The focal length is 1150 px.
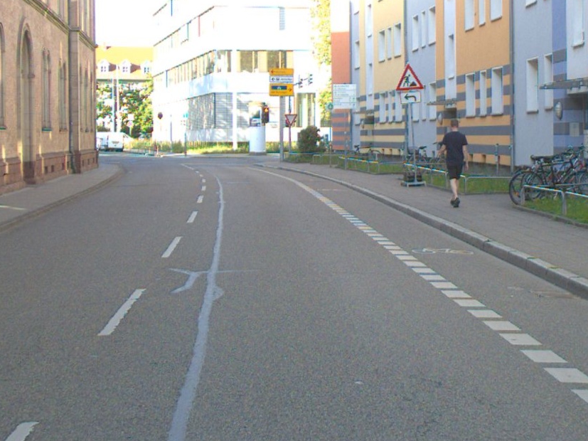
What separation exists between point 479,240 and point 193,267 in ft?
17.8

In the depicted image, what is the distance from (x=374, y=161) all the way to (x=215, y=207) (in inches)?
899

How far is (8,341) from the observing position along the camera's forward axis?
9.56 meters

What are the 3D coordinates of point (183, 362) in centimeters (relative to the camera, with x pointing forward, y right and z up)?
(820, -77, -95)

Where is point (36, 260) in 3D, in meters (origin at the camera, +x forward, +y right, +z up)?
(15.91, -3.52, -0.51)

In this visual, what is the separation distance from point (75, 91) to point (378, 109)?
14412 mm

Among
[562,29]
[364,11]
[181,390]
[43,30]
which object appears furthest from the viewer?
[364,11]

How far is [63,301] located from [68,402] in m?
4.75

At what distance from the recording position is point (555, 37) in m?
28.1

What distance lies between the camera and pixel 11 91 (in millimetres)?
33240

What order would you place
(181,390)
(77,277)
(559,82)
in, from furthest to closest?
1. (559,82)
2. (77,277)
3. (181,390)

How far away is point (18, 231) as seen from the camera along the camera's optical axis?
20982mm

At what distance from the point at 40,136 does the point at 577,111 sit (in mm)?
19881

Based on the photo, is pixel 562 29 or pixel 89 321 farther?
pixel 562 29

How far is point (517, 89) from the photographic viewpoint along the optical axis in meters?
32.4

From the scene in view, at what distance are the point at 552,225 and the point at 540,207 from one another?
9.18ft

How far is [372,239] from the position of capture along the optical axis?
1798 cm

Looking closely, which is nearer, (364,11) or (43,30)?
(43,30)

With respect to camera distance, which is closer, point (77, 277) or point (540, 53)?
point (77, 277)

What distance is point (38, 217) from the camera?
79.7 feet

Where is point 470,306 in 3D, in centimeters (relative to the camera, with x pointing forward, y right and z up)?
(1091, 167, -78)

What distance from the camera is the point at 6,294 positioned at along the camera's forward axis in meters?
12.6

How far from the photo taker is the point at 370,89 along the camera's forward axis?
2240 inches
